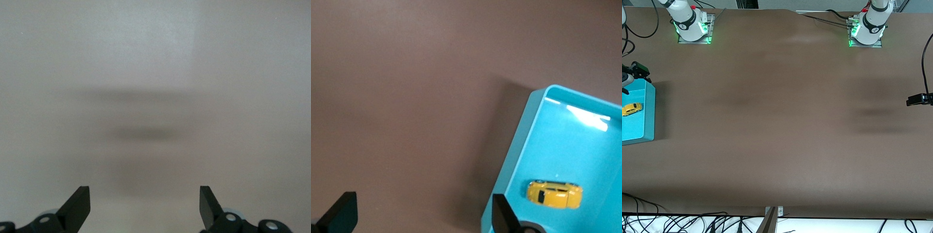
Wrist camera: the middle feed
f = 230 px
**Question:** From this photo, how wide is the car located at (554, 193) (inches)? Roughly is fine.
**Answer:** About 2 in across.

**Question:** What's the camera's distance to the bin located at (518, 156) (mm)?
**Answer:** About 382 mm from the camera.

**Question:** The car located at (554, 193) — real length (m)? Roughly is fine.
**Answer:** Looks like 0.10 m.

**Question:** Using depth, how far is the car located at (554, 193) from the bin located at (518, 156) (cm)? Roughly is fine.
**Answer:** Looks like 14 cm.

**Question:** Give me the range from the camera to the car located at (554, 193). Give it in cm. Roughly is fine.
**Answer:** Roughly 44 cm from the viewpoint.

